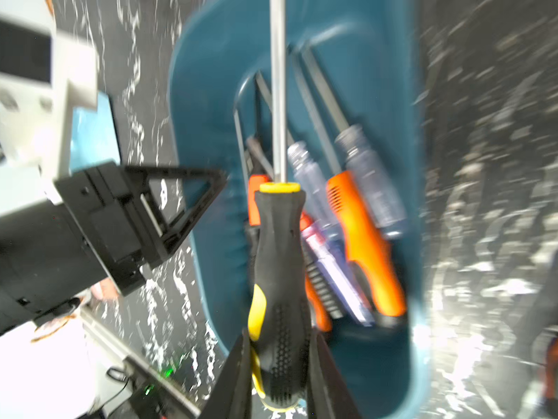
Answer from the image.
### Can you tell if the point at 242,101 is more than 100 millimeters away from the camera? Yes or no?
yes

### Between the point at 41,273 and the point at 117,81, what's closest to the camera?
point at 41,273

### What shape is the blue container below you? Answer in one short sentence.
It is roughly rectangular with rounded corners.

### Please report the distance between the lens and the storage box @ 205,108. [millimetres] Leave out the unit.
196

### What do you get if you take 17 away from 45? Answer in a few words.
It's 28

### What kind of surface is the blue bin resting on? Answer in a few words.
A dark, marble-patterned surface

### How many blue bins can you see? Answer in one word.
One

